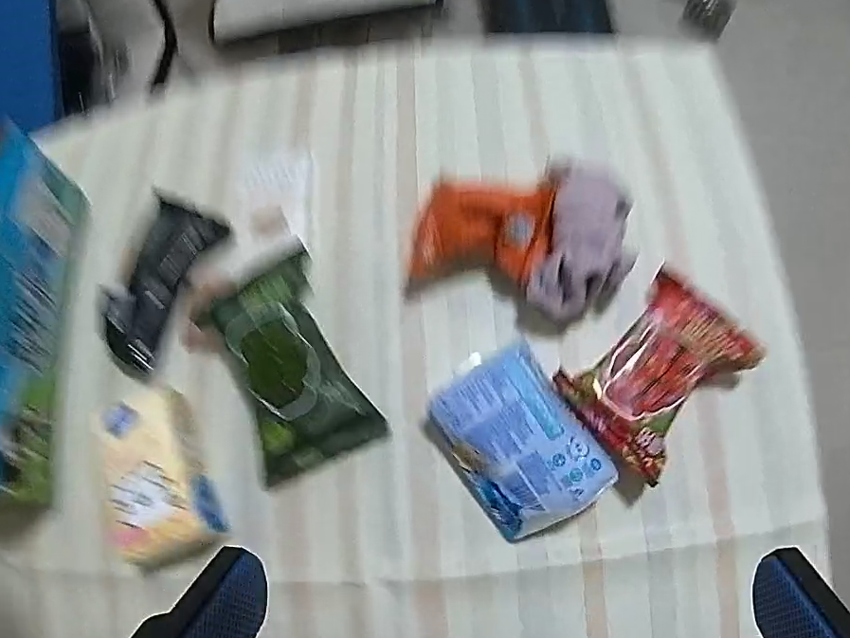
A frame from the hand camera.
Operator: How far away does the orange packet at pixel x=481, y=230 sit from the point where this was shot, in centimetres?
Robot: about 35 cm
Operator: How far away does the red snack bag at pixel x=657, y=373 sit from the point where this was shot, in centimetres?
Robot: about 34 cm
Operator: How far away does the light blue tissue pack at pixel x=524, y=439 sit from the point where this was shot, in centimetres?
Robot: about 32 cm
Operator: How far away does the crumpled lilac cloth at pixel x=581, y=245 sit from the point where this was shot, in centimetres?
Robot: about 34 cm
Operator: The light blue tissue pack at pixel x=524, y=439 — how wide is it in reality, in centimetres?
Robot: about 8 cm
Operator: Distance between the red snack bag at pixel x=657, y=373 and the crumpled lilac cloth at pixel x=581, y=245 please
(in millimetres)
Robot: about 88 mm
